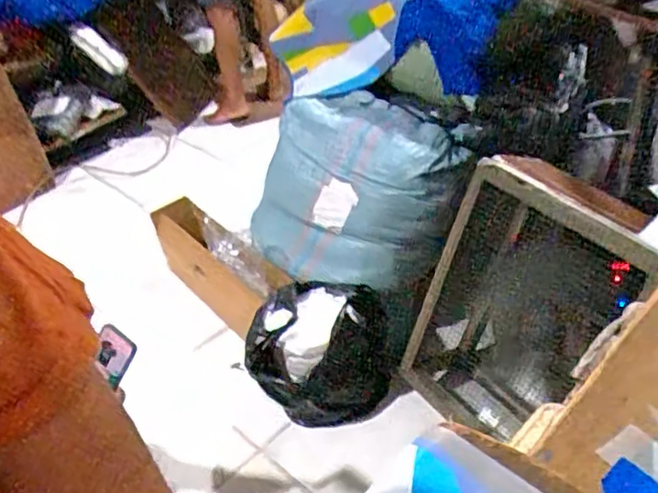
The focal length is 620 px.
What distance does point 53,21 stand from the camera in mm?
2564

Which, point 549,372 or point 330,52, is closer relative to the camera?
point 549,372

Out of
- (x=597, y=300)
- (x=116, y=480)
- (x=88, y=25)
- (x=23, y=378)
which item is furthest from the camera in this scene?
(x=88, y=25)

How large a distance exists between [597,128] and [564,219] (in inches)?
35.64

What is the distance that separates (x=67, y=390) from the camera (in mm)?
330

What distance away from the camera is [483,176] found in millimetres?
1303

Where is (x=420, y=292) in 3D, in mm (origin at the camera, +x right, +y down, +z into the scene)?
(233, 118, 1562)

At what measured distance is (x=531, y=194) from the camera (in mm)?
1226

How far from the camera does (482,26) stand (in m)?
1.53

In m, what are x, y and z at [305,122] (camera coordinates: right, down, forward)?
(-0.059, -0.319, 1.621)

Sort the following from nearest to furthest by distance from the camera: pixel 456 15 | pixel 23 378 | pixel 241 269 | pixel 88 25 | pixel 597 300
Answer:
pixel 23 378 → pixel 597 300 → pixel 456 15 → pixel 241 269 → pixel 88 25

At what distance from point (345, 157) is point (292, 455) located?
0.74 m

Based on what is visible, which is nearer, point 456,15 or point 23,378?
point 23,378

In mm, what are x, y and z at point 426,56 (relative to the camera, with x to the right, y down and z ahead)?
(239, -462, 1519)

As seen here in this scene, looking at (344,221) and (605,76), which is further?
(605,76)

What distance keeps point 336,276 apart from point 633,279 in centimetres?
72.4

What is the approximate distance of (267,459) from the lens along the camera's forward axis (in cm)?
149.8

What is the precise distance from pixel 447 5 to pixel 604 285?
29.25 inches

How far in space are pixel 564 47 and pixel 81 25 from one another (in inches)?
73.38

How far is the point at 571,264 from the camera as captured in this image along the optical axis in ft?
4.25

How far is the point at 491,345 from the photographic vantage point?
1.52 metres

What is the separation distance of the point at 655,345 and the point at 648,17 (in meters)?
1.12

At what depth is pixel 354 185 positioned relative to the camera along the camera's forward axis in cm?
153.7
